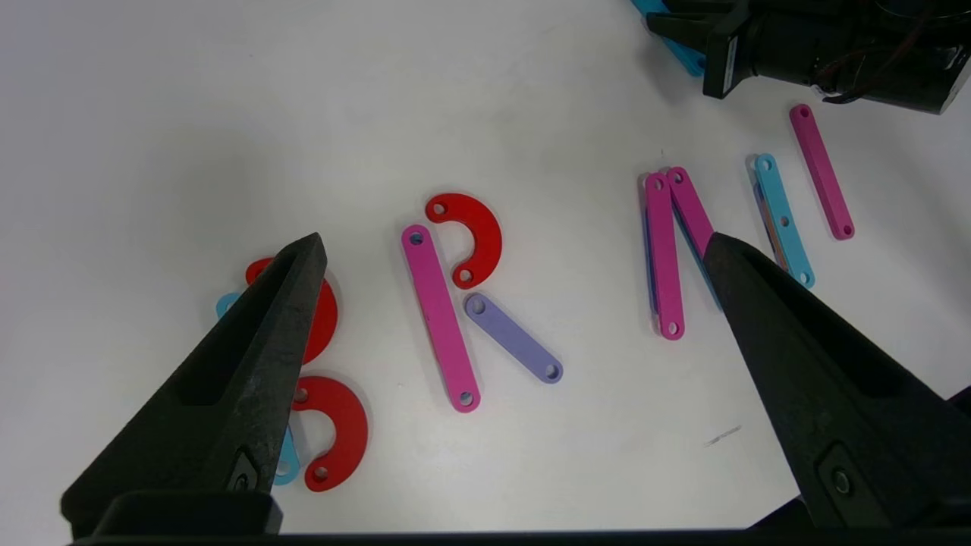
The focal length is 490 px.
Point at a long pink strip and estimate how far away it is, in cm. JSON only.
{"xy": [662, 251], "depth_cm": 37.6}
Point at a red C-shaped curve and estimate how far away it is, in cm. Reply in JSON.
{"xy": [453, 207], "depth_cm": 34.7}
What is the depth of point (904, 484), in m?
0.067
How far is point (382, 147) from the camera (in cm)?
34.4
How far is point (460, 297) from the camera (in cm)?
34.6
